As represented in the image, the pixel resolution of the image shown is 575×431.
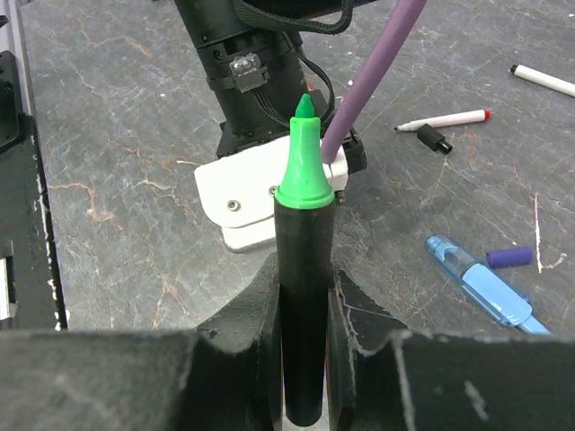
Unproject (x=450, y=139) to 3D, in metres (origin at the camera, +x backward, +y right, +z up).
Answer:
(-0.348, 0.150, 0.070)

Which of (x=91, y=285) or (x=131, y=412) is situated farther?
(x=91, y=285)

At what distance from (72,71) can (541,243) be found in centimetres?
59.3

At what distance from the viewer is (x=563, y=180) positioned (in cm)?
30.4

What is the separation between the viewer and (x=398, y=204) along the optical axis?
13.08 inches

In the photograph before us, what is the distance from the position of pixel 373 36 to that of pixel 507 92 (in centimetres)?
16.1

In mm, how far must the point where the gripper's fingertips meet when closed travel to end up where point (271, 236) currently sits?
30

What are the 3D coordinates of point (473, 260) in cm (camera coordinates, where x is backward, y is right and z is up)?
(-28.5, 14.1, -3.4)

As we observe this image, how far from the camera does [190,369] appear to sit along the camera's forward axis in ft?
0.12

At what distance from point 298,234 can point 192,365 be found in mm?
64

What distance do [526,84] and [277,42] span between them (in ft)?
0.89

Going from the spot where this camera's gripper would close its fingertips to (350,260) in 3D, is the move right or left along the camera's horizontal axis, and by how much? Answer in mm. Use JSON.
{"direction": "right", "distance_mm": 45}

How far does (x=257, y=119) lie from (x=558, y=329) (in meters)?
0.25

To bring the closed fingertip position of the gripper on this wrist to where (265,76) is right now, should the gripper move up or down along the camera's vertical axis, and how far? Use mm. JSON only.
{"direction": "up", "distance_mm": 95}

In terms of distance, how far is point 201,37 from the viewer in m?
0.21

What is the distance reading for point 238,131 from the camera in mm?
241

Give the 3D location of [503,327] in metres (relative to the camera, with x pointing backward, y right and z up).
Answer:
(-0.267, 0.155, -0.080)

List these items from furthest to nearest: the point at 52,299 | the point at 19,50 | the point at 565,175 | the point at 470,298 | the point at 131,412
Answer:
the point at 19,50 → the point at 52,299 → the point at 565,175 → the point at 470,298 → the point at 131,412

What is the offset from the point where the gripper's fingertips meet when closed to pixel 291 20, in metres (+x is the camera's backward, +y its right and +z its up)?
(-0.037, -0.005, 0.111)

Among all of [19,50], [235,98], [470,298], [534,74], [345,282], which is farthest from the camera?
[19,50]

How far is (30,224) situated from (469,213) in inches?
17.40

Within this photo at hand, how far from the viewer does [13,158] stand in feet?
1.59

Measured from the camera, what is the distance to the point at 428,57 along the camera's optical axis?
39.9 centimetres

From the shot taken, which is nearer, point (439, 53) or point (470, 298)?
point (470, 298)

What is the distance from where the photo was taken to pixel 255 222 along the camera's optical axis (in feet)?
0.57

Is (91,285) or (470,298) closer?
(470,298)

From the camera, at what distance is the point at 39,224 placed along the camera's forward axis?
0.43 meters
